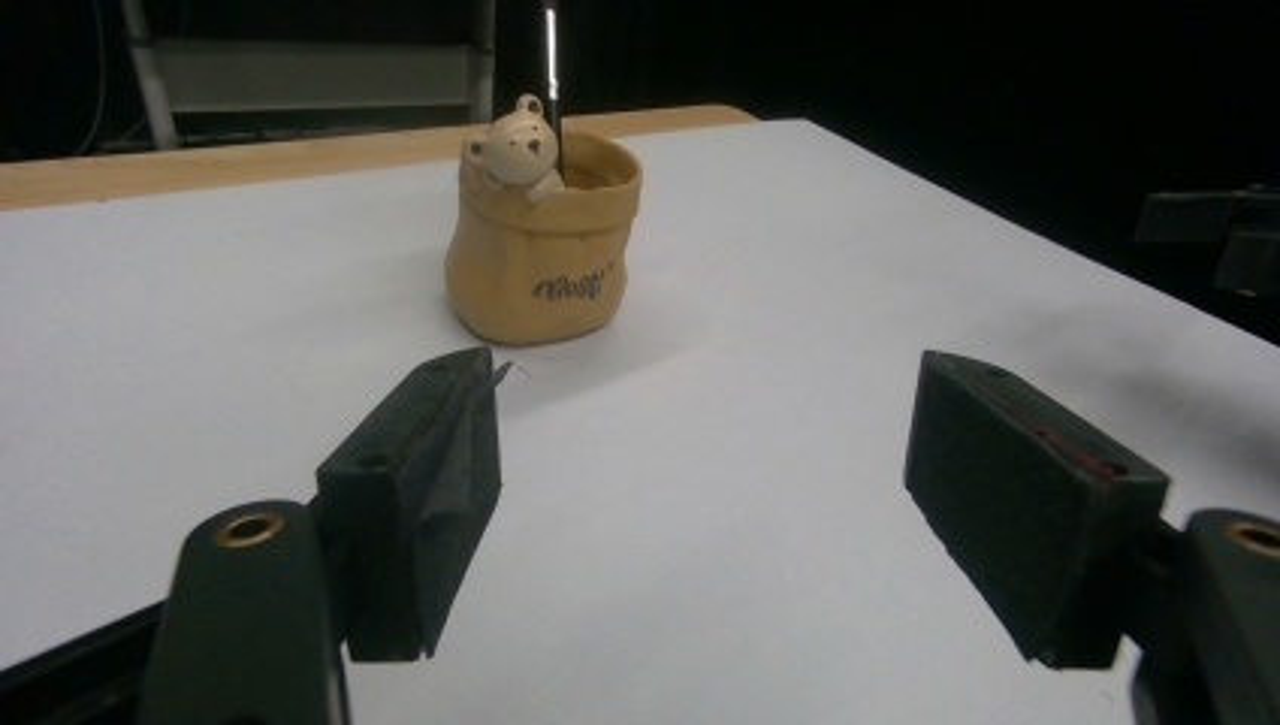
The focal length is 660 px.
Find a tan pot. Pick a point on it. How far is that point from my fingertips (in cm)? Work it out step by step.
Where the fingertips would meet: pixel (700, 400), depth ≈ 11.2 cm
Tan pot: pixel (535, 264), depth ≈ 27.1 cm
Ahead = object depth − fingertip depth = 27.1 − 11.2 = 15.9 cm
Right of the fingertips ≈ -5.3 cm
Down from the fingertips ≈ -4.7 cm
Total distance = √(ahead² + right² + down²) = √(15.9² + (-5.3)² + (-4.7)²) = 17.4 cm
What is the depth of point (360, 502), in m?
0.058
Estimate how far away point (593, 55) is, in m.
2.337
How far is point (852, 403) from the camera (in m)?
0.316
